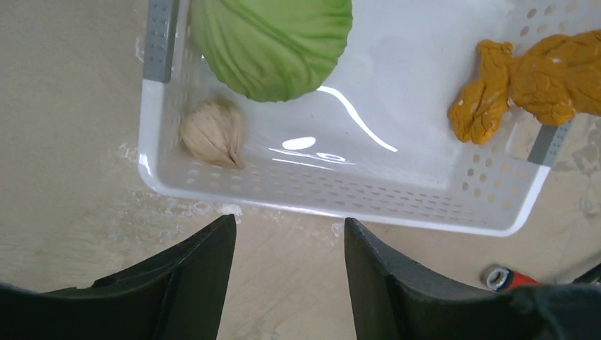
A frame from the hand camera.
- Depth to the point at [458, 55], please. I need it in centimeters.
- About 28.4 centimeters.
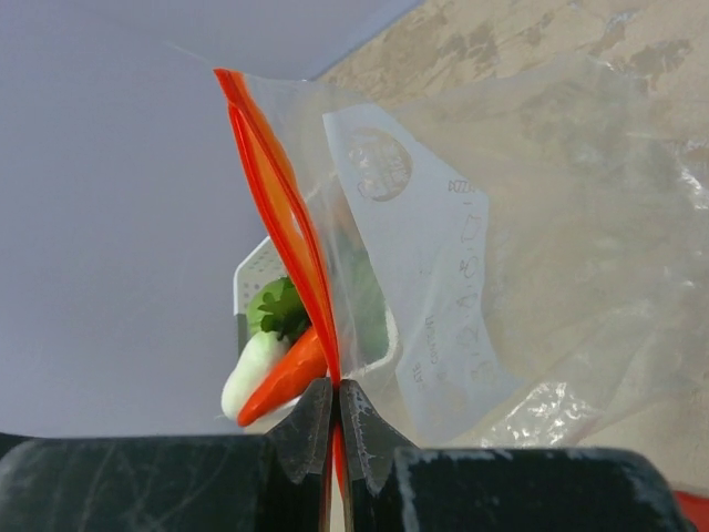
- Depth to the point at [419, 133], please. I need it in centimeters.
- About 52.1 centimeters.
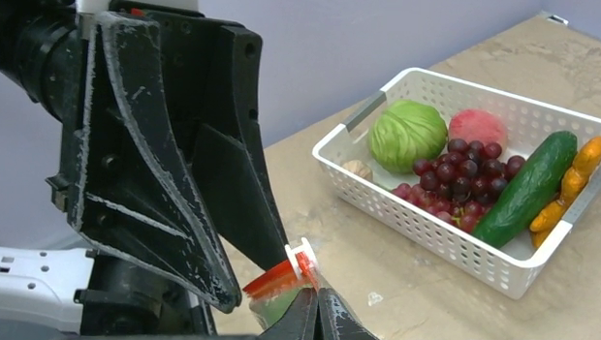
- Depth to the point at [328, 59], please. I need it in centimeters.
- About 68.8 centimeters.
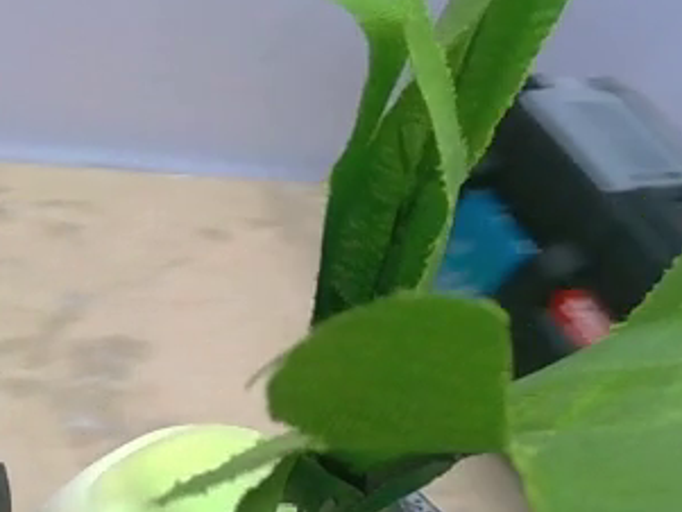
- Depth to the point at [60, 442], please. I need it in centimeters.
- About 57.2 centimeters.
